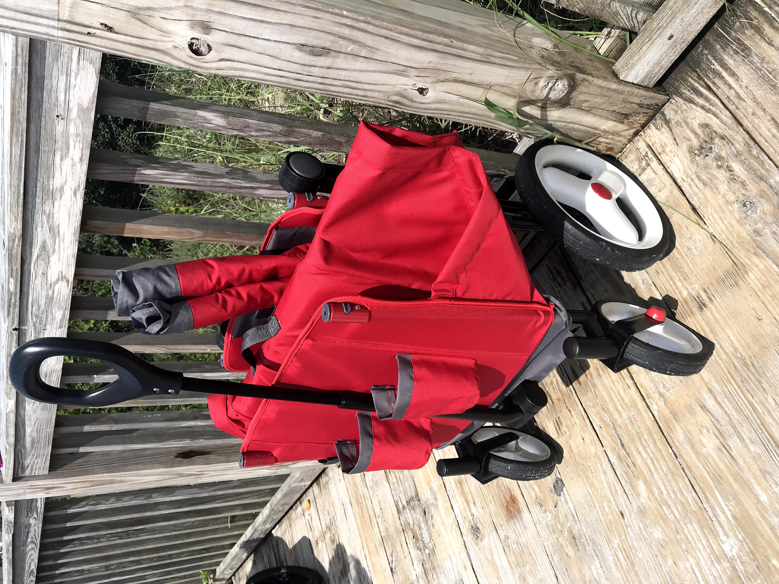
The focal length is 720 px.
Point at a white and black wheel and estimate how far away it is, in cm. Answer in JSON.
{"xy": [594, 205], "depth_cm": 114.7}
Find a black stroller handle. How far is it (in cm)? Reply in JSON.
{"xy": [172, 384], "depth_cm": 86.2}
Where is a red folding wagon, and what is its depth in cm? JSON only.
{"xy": [398, 308], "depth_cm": 92.7}
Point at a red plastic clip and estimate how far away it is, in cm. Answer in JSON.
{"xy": [344, 312], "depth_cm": 89.0}
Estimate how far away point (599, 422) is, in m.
1.273
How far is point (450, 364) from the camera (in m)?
1.021
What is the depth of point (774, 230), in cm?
105.3
